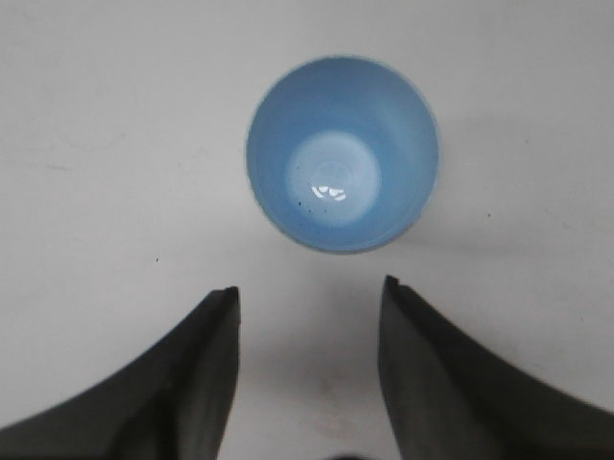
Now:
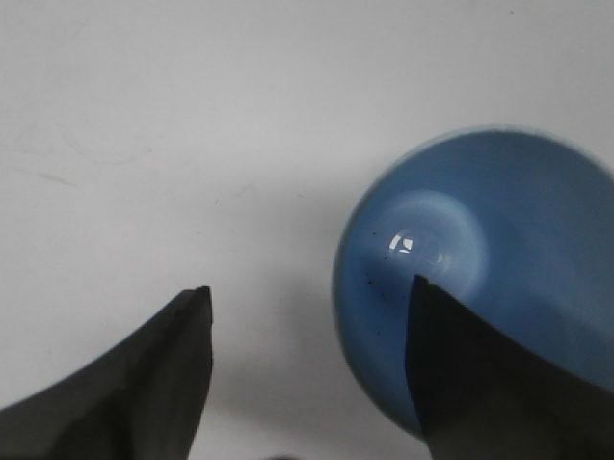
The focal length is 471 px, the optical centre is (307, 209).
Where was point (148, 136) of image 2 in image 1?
[120, 124]
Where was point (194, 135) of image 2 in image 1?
[153, 118]
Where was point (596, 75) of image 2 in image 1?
[435, 28]
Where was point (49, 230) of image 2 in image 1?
[58, 203]
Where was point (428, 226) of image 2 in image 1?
[334, 155]
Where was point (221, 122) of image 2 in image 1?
[171, 105]
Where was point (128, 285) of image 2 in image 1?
[122, 234]
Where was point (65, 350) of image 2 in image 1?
[82, 289]
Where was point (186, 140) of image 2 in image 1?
[148, 122]
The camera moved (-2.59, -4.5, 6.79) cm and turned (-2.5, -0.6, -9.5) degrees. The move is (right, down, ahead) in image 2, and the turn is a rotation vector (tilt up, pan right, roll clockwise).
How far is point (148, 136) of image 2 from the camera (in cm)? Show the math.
In image 1: (120, 124)
Lens distortion: small
Corrected for the turn = (120, 124) rotated by (2.5, 0.6, 9.5) degrees = (142, 73)
Disparity in y = 73 - 136 = -63 px
Pixels from centre = 73 - 209 = -136 px
Depth = (focal length × move down - pixels from centre × move ahead) / disparity = (471 × (-4.5) - (-136) × 6.79) / (-63) = (-2119.5 - (-923.44)) / (-63) = -1196.06 / (-63) = 19.0 cm
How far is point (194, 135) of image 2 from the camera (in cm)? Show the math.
In image 1: (153, 118)
Lens distortion: small
Corrected for the turn = (153, 118) rotated by (2.5, 0.6, 9.5) degrees = (176, 73)
Disparity in y = 73 - 135 = -62 px
Pixels from centre = 73 - 209 = -136 px
Depth = (focal length × move down - pixels from centre × move ahead) / disparity = (471 × (-4.5) - (-136) × 6.79) / (-62) = (-2119.5 - (-923.44)) / (-62) = -1196.06 / (-62) = 19.3 cm
